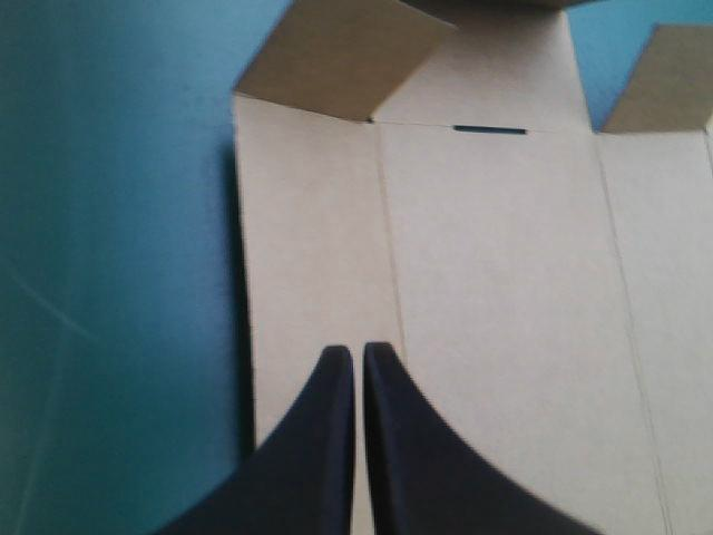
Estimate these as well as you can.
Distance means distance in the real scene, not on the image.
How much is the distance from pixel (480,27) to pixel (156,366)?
The 3D distance between pixel (480,27) and pixel (156,366) comes to 329mm.
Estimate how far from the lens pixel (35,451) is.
From where the picture was taken, pixel (35,451) is about 267mm away.
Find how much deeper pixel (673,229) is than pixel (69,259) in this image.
The distance from the camera to pixel (673,229) minus the distance to pixel (69,259) comes out to 141mm.
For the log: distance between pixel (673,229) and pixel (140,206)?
The direct distance between pixel (673,229) and pixel (140,206) works out to 388mm.
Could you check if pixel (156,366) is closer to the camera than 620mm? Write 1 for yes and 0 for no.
1
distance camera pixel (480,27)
In this image, the depth of pixel (480,27) is roughly 420mm.
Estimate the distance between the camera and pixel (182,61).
The range from the camera to pixel (182,61) is 337mm.
